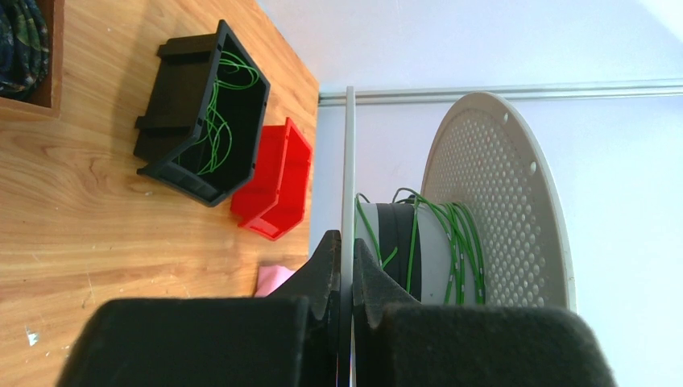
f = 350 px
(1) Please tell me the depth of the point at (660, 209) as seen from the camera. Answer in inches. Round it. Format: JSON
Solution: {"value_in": 32}
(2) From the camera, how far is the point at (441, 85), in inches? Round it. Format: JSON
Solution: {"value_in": 35}
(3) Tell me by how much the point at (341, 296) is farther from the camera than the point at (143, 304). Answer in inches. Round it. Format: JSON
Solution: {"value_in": 2}
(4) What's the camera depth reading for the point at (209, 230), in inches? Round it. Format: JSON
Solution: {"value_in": 19}
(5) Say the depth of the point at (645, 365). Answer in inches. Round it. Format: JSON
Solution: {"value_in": 31}
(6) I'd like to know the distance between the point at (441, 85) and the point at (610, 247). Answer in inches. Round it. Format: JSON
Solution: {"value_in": 22}
